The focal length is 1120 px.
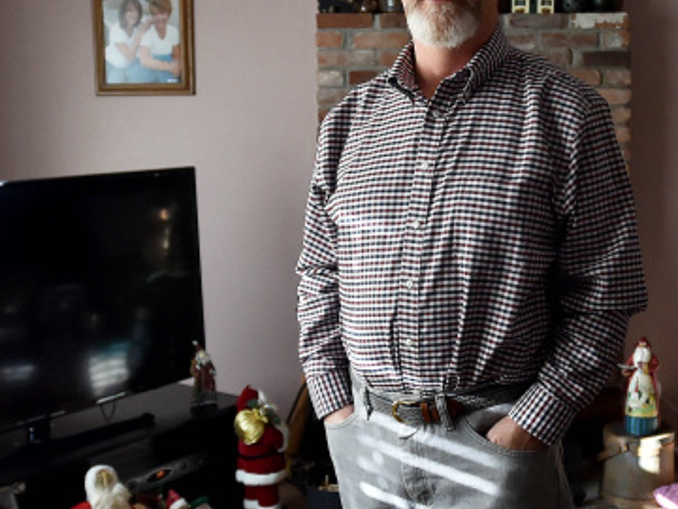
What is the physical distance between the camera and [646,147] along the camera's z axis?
3.89 metres

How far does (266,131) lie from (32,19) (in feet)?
2.79

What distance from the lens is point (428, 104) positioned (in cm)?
168

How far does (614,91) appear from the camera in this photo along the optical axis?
12.1ft

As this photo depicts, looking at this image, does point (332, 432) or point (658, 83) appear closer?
point (332, 432)

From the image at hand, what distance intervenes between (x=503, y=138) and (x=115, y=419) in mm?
2111

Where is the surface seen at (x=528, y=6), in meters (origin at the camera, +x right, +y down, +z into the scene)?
(0.62, -0.80, 3.68)

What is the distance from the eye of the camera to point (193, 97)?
394 cm

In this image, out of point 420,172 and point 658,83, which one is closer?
point 420,172

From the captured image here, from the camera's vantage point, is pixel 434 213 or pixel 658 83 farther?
pixel 658 83

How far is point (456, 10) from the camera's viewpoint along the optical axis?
1652 millimetres

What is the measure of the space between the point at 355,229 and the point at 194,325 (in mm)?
1891

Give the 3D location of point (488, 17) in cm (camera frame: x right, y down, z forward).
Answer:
(23, -35, 170)

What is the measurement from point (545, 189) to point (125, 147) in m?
2.61

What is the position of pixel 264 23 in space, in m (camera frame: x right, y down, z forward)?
(-0.24, -0.77, 3.90)

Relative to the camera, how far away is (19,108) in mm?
3981

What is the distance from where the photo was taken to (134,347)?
3.39m

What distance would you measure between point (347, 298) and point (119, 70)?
241 cm

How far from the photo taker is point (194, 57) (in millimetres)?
3923

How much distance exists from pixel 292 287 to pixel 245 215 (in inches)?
11.6

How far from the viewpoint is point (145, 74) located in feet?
12.9
